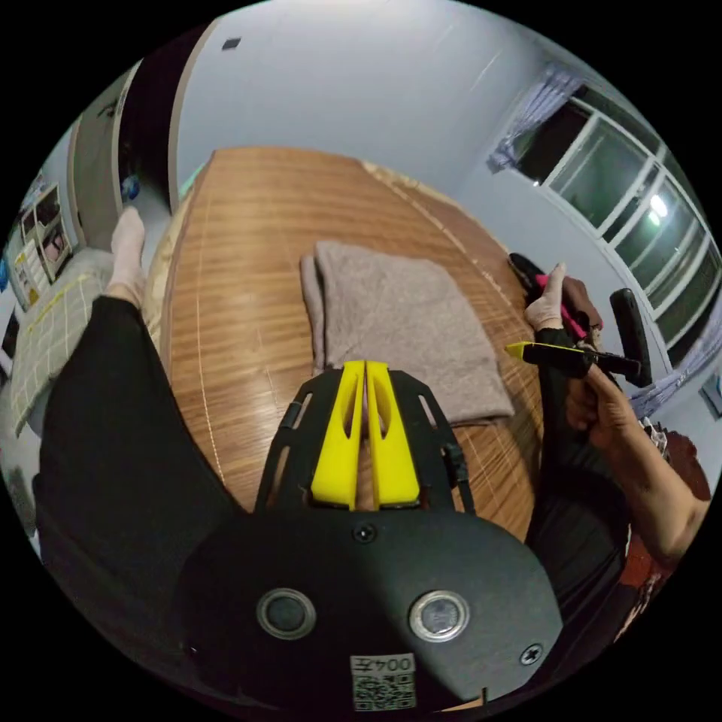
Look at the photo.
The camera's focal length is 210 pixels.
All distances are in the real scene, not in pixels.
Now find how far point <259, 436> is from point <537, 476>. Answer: Around 46.0cm
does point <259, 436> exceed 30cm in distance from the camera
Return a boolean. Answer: False
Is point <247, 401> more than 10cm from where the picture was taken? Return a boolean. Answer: True
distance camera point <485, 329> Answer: Around 42.8cm
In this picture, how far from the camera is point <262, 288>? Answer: Around 26.2cm
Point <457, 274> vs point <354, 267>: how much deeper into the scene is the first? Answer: Around 21.0cm
